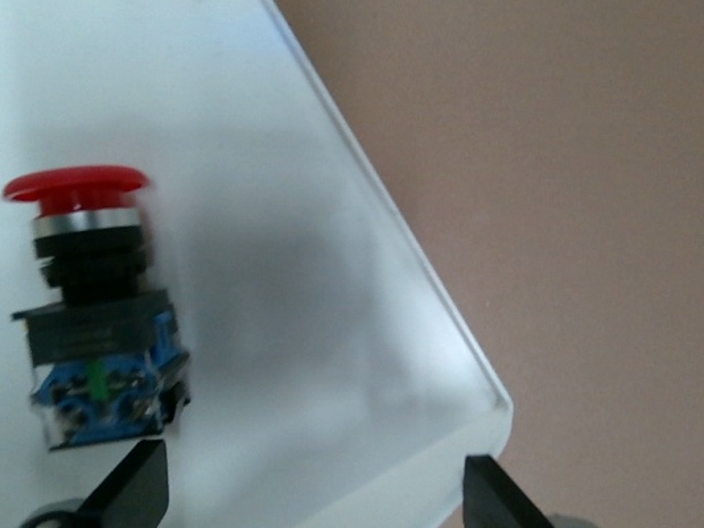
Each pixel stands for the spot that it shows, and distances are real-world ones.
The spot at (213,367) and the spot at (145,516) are 6.0 cm apart.
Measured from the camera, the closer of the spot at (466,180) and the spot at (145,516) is the spot at (145,516).
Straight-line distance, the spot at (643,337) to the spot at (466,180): 14.3 cm.
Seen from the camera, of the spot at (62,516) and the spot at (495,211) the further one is the spot at (495,211).
